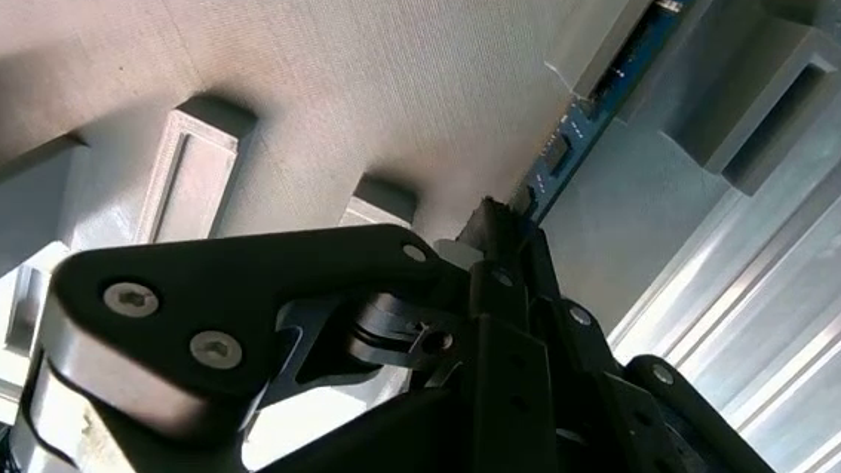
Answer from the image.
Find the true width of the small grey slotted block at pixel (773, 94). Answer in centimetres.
2.3 centimetres
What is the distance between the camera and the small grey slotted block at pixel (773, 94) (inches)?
4.9 inches
